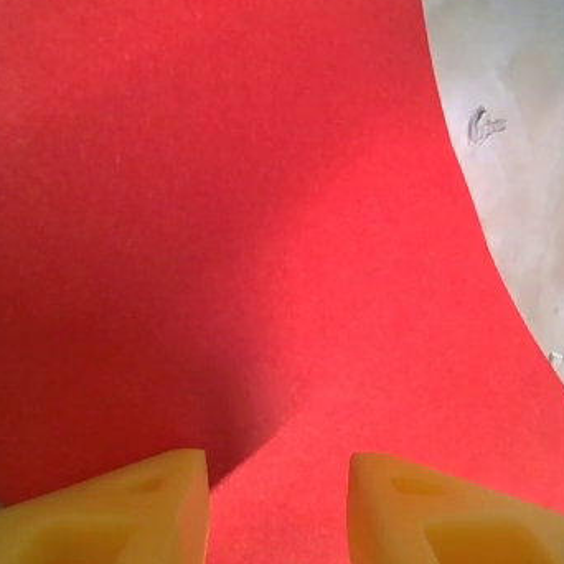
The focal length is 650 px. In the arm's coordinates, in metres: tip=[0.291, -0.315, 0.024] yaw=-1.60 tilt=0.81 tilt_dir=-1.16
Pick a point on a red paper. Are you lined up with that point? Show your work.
Red paper: at (109, 177)
Spot straight below the gripper: (238, 459)
Error right in the image ≈ -0.020 m
Error up in the image ≈ 0.044 m
Image right, in the arm's axes = (cos(yaw), sin(yaw)) = (cos(-1.60), sin(-1.60)) = (-0.029, -1.000)
Image up, in the arm's axes = (-sin(yaw), cos(yaw)) = (1.000, -0.029)
Move = error right * image right + error up * image up = -0.020 * (-0.029, -1.000) + 0.044 * (1.000, -0.029) = (0.045, 0.019) m
Target = tip + move = (0.291, -0.315) + (0.045, 0.019) = (0.336, -0.296) m
Distance to move = sqrt(0.045^2 + 0.019^2) = 0.049 m
Lined up (within 0.02 m)? 0.049 >= 0.02, so no
